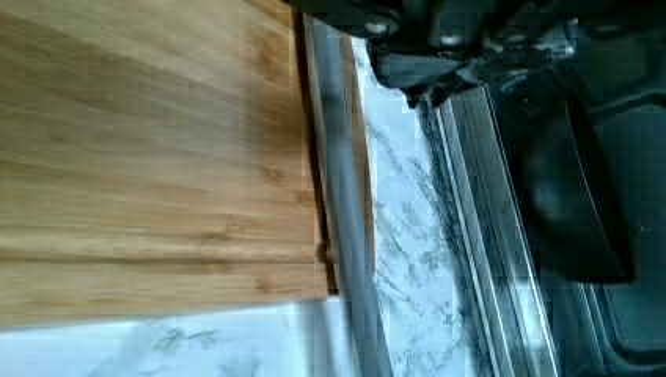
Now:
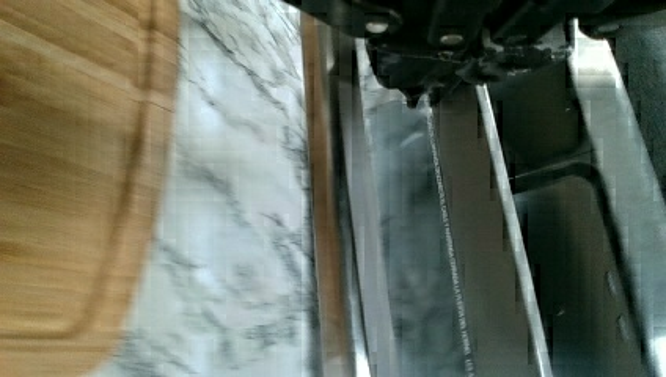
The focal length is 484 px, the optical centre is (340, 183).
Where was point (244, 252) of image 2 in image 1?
[404, 192]
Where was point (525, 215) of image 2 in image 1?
[601, 143]
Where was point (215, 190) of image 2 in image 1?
[377, 141]
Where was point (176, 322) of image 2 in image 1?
[380, 251]
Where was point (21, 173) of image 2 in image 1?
[297, 135]
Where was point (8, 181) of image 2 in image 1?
[293, 142]
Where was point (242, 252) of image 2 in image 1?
[403, 192]
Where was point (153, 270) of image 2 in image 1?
hidden
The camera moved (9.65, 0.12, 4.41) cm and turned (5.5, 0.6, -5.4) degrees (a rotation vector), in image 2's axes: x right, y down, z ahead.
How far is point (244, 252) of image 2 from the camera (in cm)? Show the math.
Match in image 1: (404, 192)
Lens distortion: small
Corrected for the turn = (404, 192) rotated by (-5.5, -0.6, 5.4) degrees = (396, 244)
Disparity in x = 396 - 244 = 152 px
Pixels from centre = 396 - 340 = 56 px
Depth = (focal length * move right - pixels from centre * move ahead) / disparity = (484 * 9.65 - 56 * 4.41) / 152 = (4670.6 - 246.96) / 152 = 4423.64 / 152 = 29.1 cm
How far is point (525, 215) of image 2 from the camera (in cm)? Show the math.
Match in image 1: (601, 143)
Lens distortion: small
Corrected for the turn = (601, 143) rotated by (-5.5, -0.6, 5.4) degrees = (595, 214)
Disparity in x = 595 - 525 = 70 px
Pixels from centre = 595 - 340 = 255 px
Depth = (focal length * move right - pixels from centre * move ahead) / disparity = (484 * 9.65 - 255 * 4.41) / 70 = (4670.6 - 1124.55) / 70 = 3546.05 / 70 = 50.7 cm
